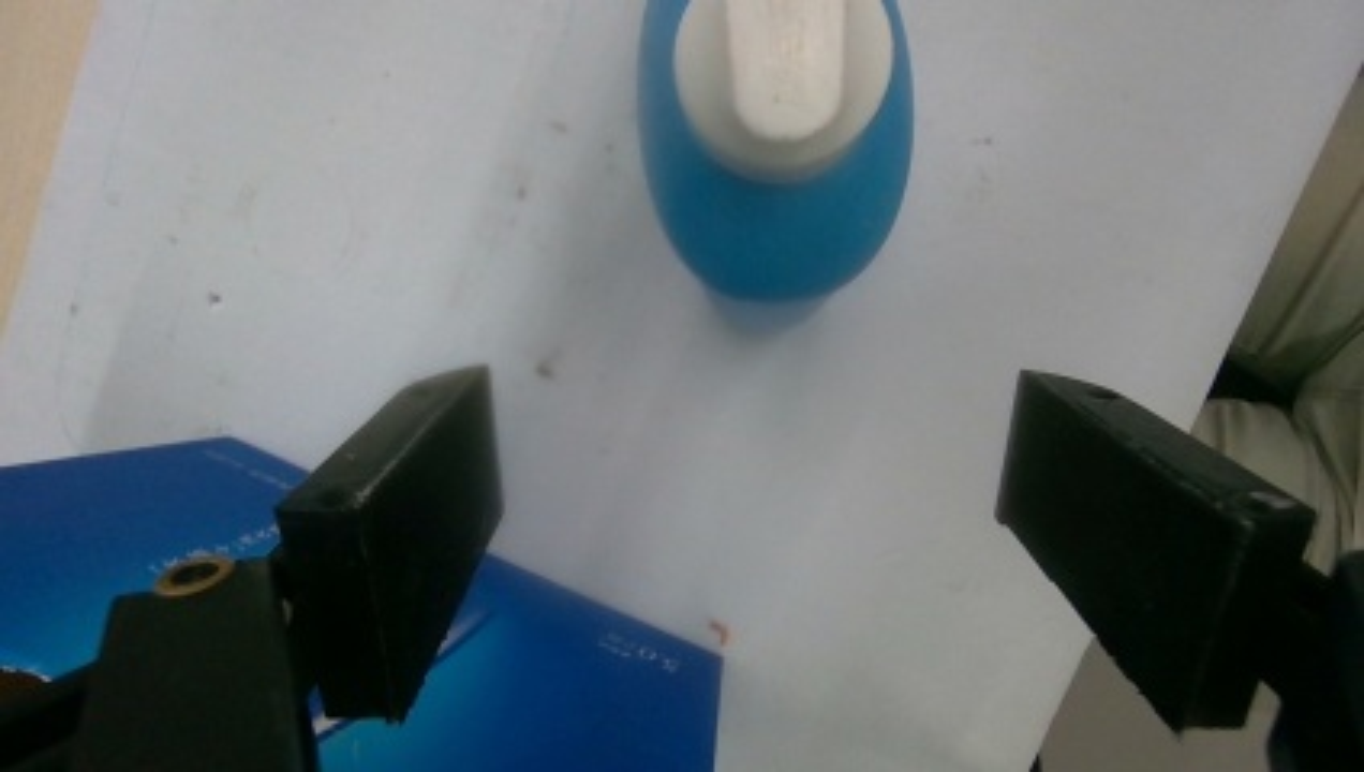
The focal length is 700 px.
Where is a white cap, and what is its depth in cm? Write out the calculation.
Location: (780, 72)
Edges: (680, 90), (883, 90)
Size in the image = 883 − 680 = 203 px
Physical size ≈ 3.0 cm
Distance from the camera = focal length × physical size ÷ size in the image = 700 × 3.0 ÷ 203 = 10.3 cm
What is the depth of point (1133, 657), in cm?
7.9
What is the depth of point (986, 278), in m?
0.285
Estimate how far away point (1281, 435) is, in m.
0.423
